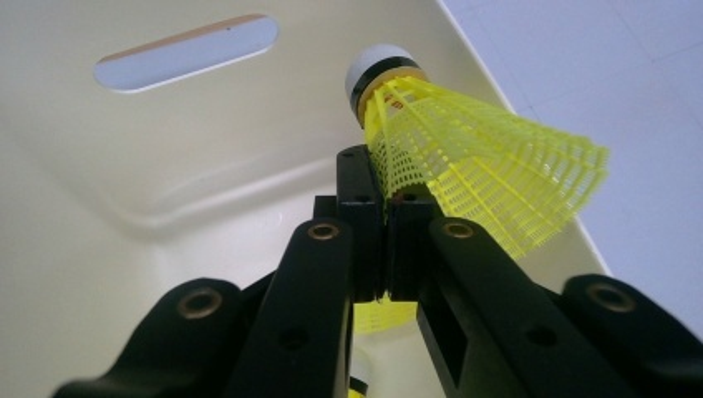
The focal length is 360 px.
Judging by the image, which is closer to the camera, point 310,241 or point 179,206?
point 310,241

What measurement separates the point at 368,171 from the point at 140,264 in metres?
0.198

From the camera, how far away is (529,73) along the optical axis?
0.955ft

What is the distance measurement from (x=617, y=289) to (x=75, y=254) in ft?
0.898

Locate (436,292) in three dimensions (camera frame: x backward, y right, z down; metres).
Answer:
(-0.080, 0.019, 0.021)

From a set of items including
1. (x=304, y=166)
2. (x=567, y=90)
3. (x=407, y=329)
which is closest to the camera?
(x=407, y=329)

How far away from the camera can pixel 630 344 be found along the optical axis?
0.054m

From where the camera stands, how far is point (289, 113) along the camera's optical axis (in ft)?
0.773

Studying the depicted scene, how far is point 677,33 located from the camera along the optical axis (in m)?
0.308

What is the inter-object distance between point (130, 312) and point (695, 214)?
397 millimetres

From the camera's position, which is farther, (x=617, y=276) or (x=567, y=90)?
(x=567, y=90)

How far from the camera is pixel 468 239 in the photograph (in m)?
0.078

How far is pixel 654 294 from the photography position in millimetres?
245

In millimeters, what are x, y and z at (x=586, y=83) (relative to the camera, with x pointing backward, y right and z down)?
(-291, 191, -94)

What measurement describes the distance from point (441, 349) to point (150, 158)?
210mm

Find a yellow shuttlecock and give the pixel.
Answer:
(489, 166)

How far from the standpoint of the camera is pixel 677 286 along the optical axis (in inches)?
9.73

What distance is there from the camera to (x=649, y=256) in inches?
9.93
